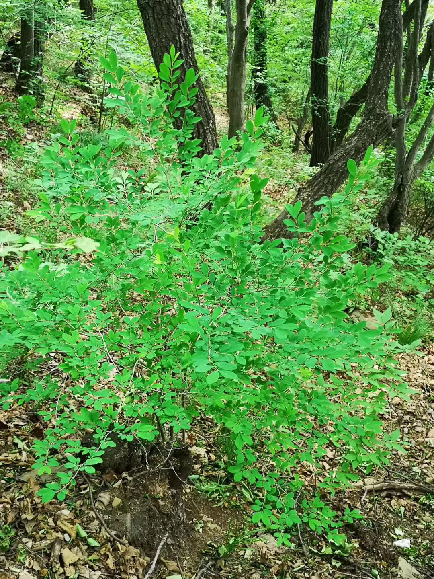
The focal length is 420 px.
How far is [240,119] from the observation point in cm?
580

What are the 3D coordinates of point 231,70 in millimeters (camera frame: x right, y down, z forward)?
(195, -2995, 5707)

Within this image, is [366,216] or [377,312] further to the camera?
[366,216]

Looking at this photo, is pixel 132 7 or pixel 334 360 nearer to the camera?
pixel 334 360

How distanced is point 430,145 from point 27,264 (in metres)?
6.38

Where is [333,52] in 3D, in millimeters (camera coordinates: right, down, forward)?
(2624, -5344, 9406)

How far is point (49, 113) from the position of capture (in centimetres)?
678

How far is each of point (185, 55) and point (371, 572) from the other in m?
4.50

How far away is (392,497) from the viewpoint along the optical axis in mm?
3303

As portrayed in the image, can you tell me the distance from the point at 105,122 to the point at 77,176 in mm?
5999

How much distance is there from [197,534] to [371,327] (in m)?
3.15

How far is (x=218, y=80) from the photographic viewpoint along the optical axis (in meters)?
11.0

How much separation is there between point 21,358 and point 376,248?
523 centimetres

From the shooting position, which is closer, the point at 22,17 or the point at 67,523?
the point at 67,523

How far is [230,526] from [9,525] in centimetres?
131

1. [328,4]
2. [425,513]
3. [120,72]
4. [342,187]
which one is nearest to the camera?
[120,72]

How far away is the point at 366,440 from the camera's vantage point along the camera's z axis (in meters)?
2.11

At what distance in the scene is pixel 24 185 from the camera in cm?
491

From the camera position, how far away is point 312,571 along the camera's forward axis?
2605 millimetres

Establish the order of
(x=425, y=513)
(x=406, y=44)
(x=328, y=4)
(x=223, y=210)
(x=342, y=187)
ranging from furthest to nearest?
(x=406, y=44) > (x=328, y=4) > (x=342, y=187) > (x=425, y=513) > (x=223, y=210)

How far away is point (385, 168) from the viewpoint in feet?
26.2

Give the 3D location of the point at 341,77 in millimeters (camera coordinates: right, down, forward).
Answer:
(2733, -4650, 9164)

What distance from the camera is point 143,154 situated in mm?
1988
